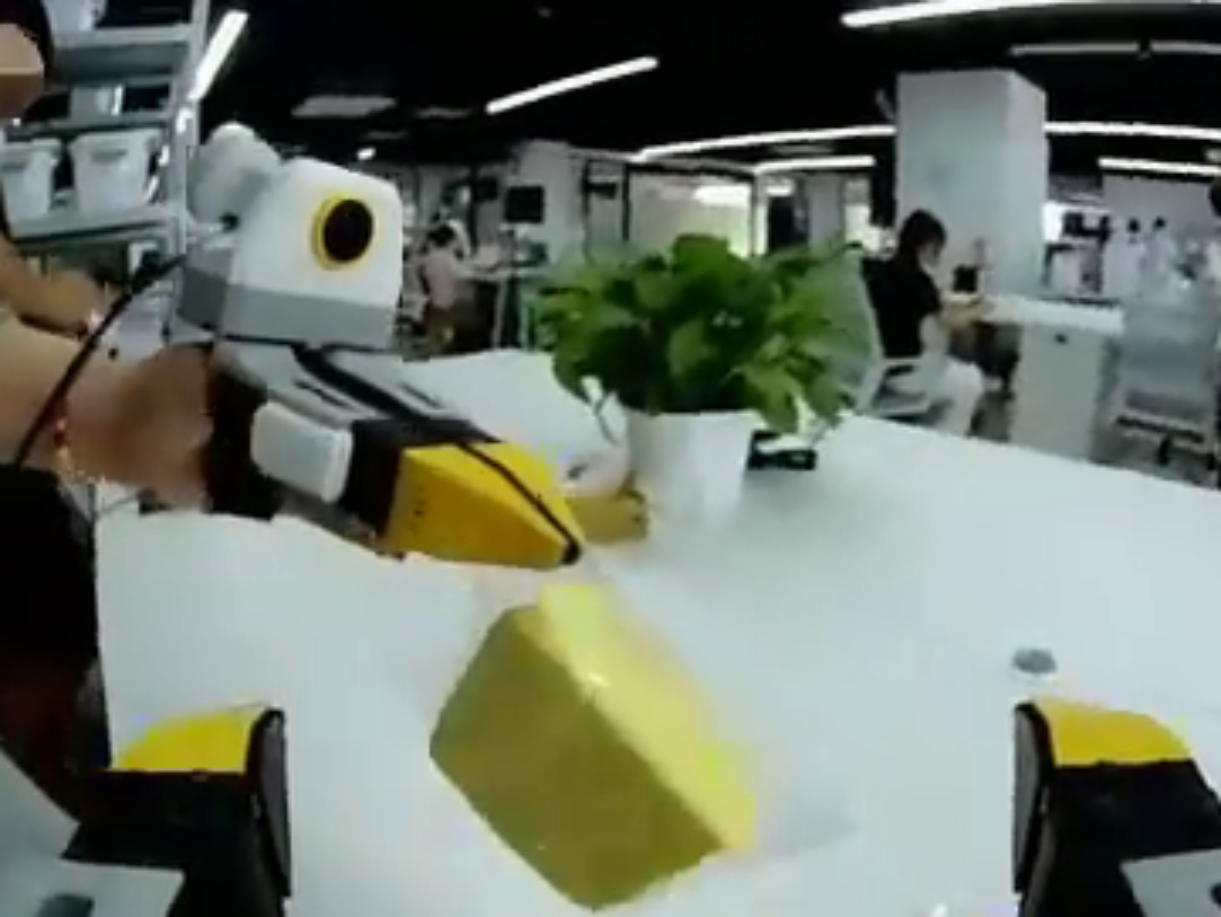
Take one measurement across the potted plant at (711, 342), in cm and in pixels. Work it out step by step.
Actual size ≈ 29.0 cm
Edge pixels: (623, 409), (826, 258)
Size in pixels = sqrt((826 - 623)^2 + (409 - 258)^2) = 253 px
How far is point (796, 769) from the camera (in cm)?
40.6
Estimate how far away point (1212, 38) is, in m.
3.318
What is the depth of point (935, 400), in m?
2.927
